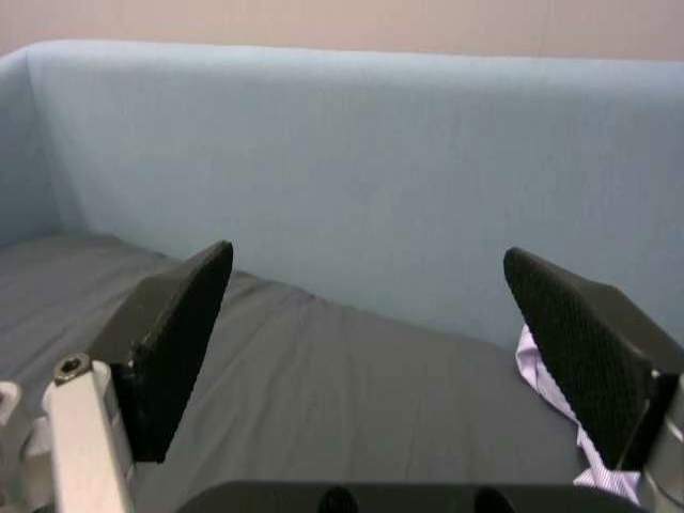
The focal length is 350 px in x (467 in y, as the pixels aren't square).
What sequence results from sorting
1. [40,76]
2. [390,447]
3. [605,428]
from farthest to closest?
[40,76] > [390,447] > [605,428]

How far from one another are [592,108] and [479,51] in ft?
0.750

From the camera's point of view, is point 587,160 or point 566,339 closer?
point 566,339

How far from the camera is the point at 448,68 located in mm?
580

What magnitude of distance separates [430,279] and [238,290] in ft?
1.226

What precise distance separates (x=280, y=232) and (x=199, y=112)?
261 mm

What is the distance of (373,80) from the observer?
0.618 metres

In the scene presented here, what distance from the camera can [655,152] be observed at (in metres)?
0.512

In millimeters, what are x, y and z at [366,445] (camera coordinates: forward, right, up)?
(412, 33, -167)

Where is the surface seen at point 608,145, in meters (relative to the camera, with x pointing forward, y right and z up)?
(0.526, 0.414, 0.129)

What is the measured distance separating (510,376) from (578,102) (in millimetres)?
332

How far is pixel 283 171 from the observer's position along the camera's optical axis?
710 millimetres

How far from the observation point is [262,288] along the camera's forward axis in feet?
2.297

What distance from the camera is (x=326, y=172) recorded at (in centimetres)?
68.0

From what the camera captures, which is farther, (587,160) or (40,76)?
(40,76)

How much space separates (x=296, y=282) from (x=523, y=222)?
45.4 cm

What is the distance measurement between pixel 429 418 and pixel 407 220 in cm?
29.0

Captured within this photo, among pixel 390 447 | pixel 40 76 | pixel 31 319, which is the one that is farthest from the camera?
pixel 40 76

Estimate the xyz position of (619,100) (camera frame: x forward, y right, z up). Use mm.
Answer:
(512, 419, 176)

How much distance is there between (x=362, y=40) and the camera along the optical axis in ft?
2.410

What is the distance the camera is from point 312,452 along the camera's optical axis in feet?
1.311

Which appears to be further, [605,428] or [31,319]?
[31,319]

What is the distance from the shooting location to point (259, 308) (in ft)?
2.093
